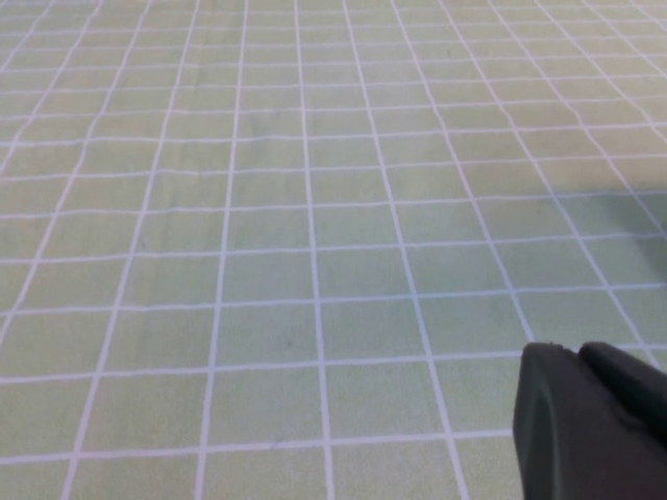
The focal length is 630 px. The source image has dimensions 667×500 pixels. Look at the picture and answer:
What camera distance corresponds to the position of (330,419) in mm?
255

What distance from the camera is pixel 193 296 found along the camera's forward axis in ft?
1.018

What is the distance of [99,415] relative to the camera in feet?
0.847

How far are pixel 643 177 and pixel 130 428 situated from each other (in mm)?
321

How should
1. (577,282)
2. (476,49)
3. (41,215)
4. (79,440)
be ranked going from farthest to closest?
(476,49) → (41,215) → (577,282) → (79,440)

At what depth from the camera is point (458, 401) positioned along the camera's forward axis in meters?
0.261

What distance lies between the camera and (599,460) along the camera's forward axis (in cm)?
7.5

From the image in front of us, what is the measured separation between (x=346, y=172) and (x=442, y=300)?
0.404 ft

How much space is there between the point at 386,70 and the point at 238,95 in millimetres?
122

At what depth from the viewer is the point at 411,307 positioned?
0.302 metres

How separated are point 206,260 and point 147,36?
320 mm

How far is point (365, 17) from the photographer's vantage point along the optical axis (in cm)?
59.8

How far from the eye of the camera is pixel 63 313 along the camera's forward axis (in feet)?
0.993

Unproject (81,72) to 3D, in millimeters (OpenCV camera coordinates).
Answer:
(-198, -149, 507)

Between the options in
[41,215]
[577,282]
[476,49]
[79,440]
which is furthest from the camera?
[476,49]

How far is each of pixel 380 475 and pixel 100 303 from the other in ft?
0.524

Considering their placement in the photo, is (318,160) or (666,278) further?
(318,160)

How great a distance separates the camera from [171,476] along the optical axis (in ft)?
0.777

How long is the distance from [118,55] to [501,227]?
0.363m

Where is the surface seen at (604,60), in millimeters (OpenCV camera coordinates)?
(223, -160, 514)

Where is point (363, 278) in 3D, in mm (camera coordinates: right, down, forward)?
(17, 10, 319)

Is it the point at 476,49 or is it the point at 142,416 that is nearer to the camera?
the point at 142,416

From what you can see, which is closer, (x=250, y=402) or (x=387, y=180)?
(x=250, y=402)
